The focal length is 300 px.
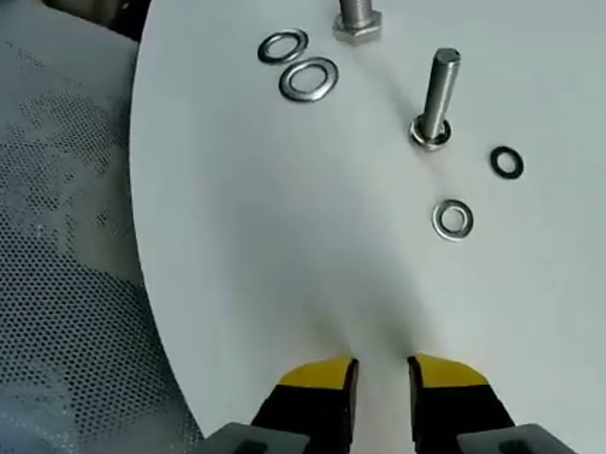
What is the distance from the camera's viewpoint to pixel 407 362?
11.4cm

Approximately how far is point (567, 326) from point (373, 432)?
4.19 inches

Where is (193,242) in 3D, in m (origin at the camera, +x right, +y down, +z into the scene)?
(-0.061, 0.008, 0.157)

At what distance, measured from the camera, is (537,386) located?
9.3 centimetres

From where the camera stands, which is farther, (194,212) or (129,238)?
(129,238)

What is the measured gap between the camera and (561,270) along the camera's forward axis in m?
0.102

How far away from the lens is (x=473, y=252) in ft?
0.384

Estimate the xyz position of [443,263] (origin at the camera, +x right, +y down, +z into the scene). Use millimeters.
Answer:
(61, 17, 120)

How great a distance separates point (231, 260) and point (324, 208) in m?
0.054

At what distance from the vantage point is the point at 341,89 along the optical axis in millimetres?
155

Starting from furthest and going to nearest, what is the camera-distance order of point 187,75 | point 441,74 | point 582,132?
point 187,75 → point 582,132 → point 441,74

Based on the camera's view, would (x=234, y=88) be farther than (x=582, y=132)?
Yes

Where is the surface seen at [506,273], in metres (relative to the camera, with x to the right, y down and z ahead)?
(0.090, 0.022, 0.111)

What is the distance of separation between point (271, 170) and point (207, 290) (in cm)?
7.0

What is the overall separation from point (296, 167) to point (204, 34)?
169mm

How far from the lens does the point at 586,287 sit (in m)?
0.095

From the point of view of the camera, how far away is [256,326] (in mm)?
136

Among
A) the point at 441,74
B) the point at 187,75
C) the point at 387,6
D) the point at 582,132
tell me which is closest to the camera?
the point at 441,74

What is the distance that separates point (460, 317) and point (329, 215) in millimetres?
76

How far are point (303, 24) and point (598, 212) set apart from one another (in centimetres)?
22.5

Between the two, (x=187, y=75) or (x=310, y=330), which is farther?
(x=187, y=75)

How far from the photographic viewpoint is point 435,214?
126mm

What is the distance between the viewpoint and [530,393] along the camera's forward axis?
3.66 inches
